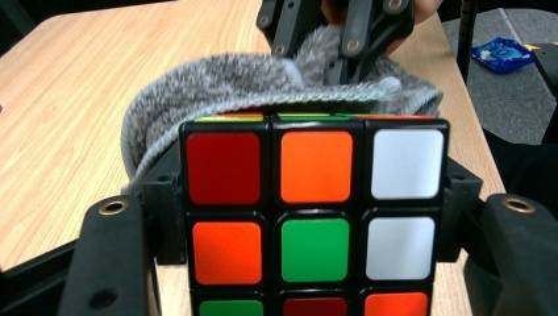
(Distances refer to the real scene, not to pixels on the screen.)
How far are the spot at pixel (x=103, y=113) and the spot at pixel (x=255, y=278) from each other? It's about 0.299 m.
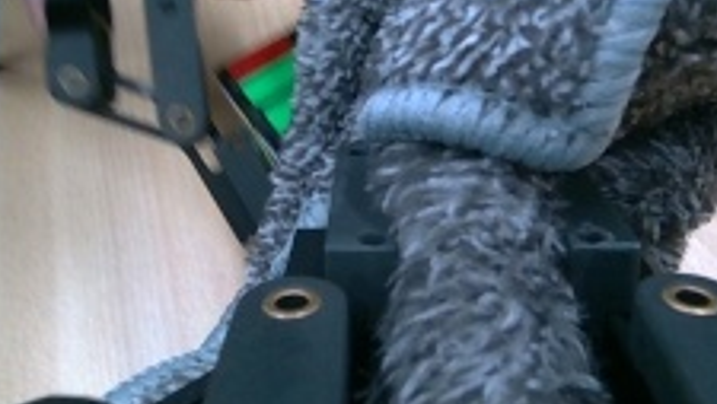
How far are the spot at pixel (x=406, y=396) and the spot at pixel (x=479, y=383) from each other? It's about 0.007 m.
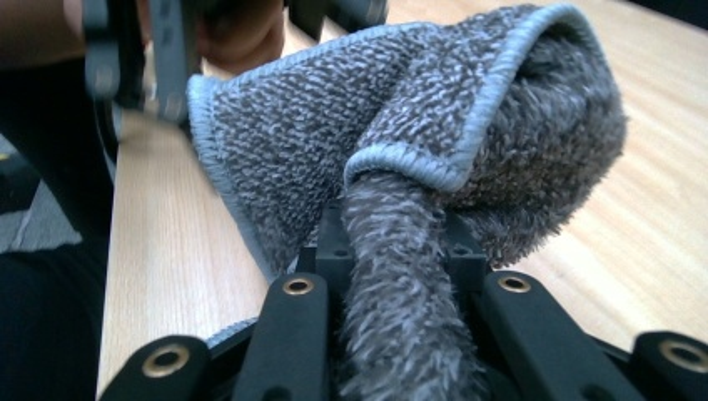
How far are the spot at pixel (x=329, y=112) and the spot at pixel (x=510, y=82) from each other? It's about 0.043 m.
